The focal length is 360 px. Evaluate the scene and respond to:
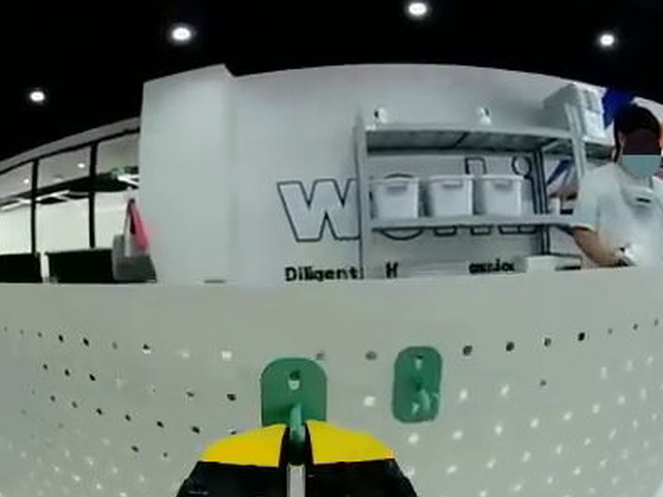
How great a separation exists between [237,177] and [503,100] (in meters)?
2.273

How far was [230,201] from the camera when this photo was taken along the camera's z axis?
99.13 inches

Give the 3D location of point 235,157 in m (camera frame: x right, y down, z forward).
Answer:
(-0.731, -0.709, 2.621)

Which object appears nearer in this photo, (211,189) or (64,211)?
(211,189)

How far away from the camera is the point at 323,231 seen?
2620 mm

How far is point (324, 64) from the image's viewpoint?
8.464 ft

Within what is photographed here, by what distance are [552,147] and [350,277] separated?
1.877 m

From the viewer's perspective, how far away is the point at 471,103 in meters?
2.551

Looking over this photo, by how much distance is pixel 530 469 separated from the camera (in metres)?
0.172

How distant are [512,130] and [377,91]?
3.577 ft

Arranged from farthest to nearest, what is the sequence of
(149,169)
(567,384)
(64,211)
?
(64,211)
(149,169)
(567,384)

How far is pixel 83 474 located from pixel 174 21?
3073mm

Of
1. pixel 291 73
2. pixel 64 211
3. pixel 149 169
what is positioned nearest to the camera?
pixel 149 169

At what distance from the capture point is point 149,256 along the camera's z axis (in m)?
2.320

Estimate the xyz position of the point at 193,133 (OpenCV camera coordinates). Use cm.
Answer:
(-102.1, -87.3, 243.7)

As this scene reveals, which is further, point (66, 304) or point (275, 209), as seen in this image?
point (275, 209)

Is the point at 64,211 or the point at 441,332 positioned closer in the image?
the point at 441,332

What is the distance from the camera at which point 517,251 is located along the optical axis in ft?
8.317

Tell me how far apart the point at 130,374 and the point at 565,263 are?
2751 millimetres

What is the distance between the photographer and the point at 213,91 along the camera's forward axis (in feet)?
8.008

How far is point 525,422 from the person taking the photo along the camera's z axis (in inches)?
6.78

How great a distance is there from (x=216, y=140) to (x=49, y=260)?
100.10 inches

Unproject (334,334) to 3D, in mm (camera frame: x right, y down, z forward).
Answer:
(2, 43, 177)
